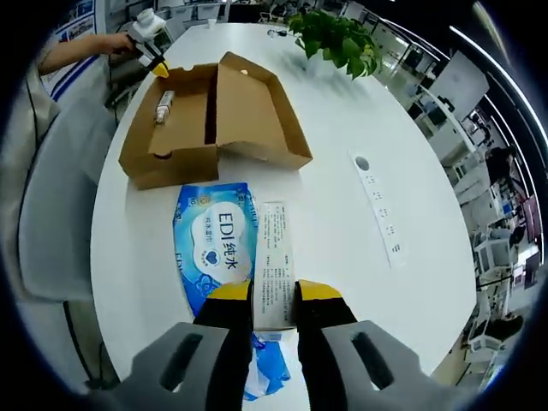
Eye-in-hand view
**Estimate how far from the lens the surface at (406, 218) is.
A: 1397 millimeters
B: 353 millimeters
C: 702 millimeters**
B

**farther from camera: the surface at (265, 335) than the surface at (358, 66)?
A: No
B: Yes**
A

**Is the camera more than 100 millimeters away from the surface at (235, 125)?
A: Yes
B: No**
A

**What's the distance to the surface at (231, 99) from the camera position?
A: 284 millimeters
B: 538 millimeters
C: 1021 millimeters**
A

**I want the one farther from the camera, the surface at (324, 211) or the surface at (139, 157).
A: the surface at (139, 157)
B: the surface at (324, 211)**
B

